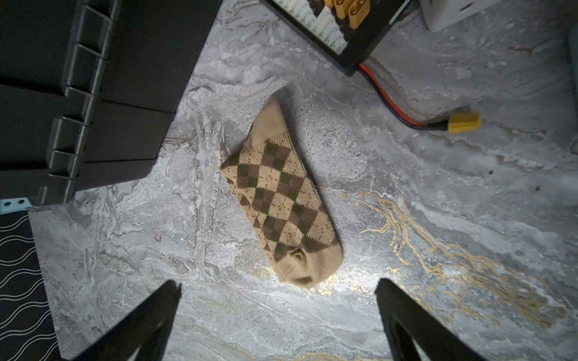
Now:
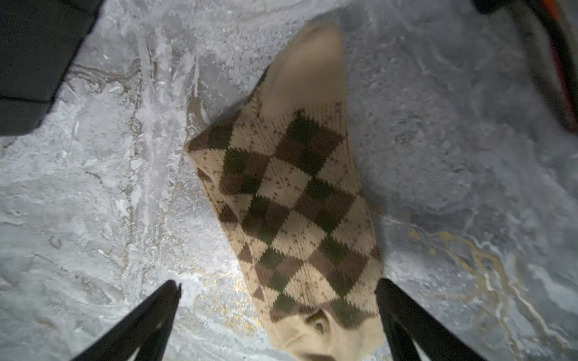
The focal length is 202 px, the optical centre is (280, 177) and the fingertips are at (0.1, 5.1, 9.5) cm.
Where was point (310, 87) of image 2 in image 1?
[271, 128]
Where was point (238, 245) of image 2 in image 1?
[252, 218]
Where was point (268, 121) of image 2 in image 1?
[255, 147]
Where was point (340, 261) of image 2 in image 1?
[301, 214]
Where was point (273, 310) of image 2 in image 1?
[275, 254]
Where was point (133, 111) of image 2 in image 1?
[194, 155]
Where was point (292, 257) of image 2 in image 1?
[279, 219]
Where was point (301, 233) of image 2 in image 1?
[282, 204]
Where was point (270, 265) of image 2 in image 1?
[269, 225]
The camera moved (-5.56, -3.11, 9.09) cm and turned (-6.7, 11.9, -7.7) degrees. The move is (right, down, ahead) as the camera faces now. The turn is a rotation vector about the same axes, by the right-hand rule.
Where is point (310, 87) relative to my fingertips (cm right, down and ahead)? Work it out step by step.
Same point in image 1: (271, 128)
Lens distortion: small
Without the rotation = (271, 128) rotated by (6.7, -11.9, 7.7) degrees = (236, 97)
Parallax in x = 236 - 310 = -74 px
Pixels from centre = 236 - 280 = -44 px
Depth = (focal length * move right - pixels from centre * move ahead) / parallax = (202 * (-5.56) - (-44) * 9.09) / (-74) = (-1123.12 - (-399.96)) / (-74) = -723.16 / (-74) = 9.8 cm
Right of the camera ≈ 1.4 cm
Down from the camera ≈ -4.0 cm
From the fingertips = (right, down, depth) - fingertips = (1.4, -4.0, 9.8) - (0.1, 5.1, 9.5) = (1.3, -9.1, 0.3) cm
Between the fingers? no
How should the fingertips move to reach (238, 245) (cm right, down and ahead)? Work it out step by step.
Same point in image 1: (252, 218)
Lens distortion: small
Without the rotation = (252, 218) rotated by (6.7, -11.9, 7.7) degrees = (204, 188)
Parallax in y = 188 - 245 = -57 px
Pixels from centre = 188 - 177 = 11 px
Depth = (focal length * move down - pixels from centre * move ahead) / parallax = (202 * (-3.11) - 11 * 9.09) / (-57) = (-628.22 - 99.99) / (-57) = -728.21 / (-57) = 12.8 cm
Right of the camera ≈ -2.7 cm
Down from the camera ≈ 4.0 cm
From the fingertips = (right, down, depth) - fingertips = (-2.7, 4.0, 12.8) - (0.1, 5.1, 9.5) = (-2.8, -1.1, 3.3) cm
Between the fingers? no
